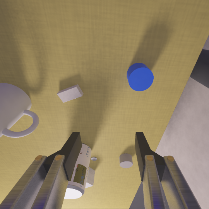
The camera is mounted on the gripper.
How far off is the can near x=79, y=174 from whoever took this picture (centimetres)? roughly 25.8 cm
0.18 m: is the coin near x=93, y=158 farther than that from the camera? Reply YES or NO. YES
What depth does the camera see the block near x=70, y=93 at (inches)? roughly 8.8 in
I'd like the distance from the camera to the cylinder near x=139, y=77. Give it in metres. roughly 0.176 m
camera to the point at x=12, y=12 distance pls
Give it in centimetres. roughly 17.0 cm
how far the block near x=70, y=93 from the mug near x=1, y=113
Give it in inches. roughly 4.2 in
